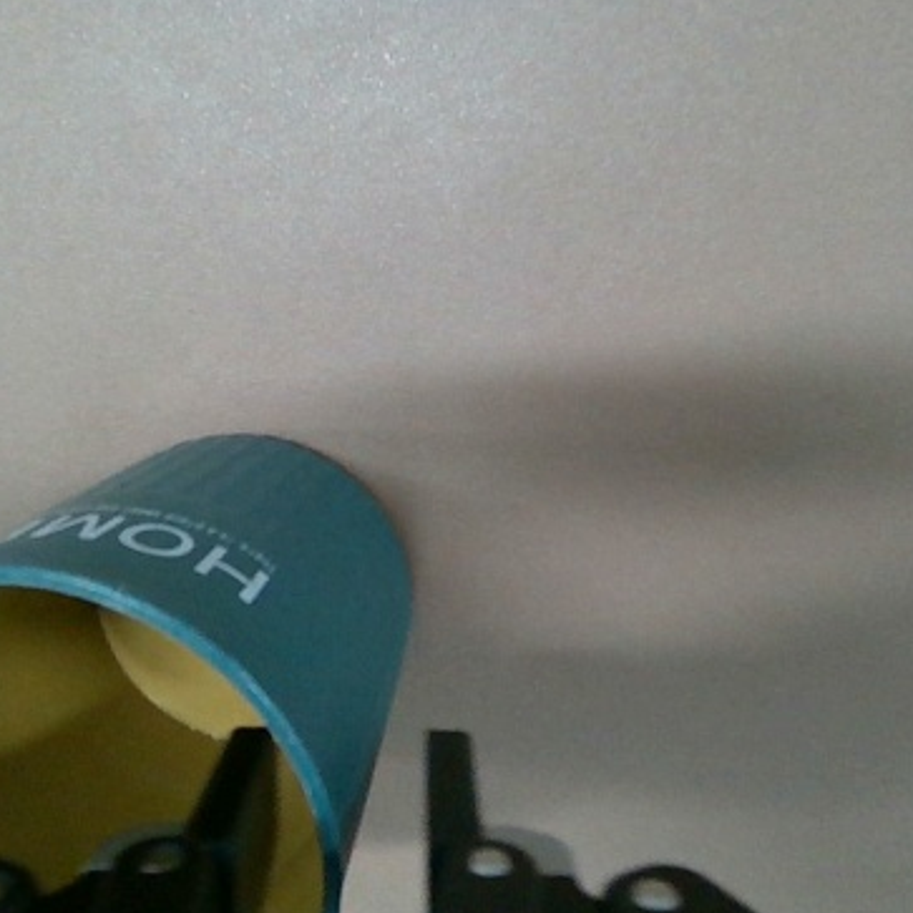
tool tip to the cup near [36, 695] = 7.5 cm
